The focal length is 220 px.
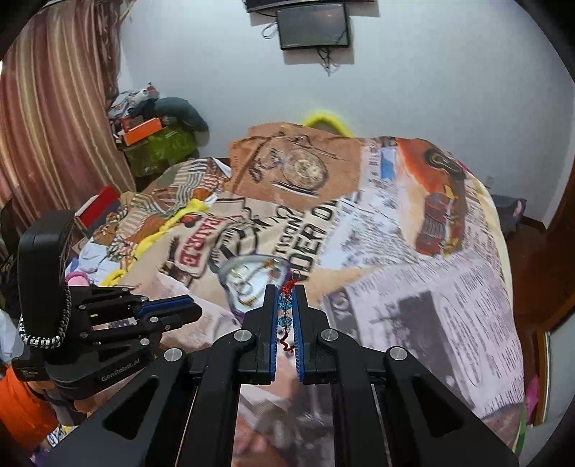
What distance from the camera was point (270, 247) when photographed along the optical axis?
358mm

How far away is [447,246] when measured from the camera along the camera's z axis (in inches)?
12.36

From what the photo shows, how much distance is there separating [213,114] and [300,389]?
1.71 meters

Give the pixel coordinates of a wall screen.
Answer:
(312,25)

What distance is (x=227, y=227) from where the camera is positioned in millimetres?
399

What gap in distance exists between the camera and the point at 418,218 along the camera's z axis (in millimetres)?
370

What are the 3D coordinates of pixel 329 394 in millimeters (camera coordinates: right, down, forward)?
(43, 138, 157)

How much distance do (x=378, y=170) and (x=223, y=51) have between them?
1.30m

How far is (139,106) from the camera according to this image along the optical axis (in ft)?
3.61

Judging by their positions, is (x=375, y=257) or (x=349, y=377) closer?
(x=349, y=377)

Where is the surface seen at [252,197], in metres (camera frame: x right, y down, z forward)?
(-0.070, -0.101, 0.552)

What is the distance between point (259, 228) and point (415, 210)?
12.30 inches

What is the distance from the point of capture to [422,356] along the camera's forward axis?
0.571 ft

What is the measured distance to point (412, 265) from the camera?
0.27m

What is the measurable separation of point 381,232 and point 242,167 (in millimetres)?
389

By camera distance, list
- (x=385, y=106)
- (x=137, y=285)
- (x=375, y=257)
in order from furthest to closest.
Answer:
(x=385, y=106)
(x=137, y=285)
(x=375, y=257)

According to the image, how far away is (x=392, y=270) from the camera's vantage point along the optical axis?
25.6 cm

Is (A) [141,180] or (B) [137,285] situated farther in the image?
(A) [141,180]
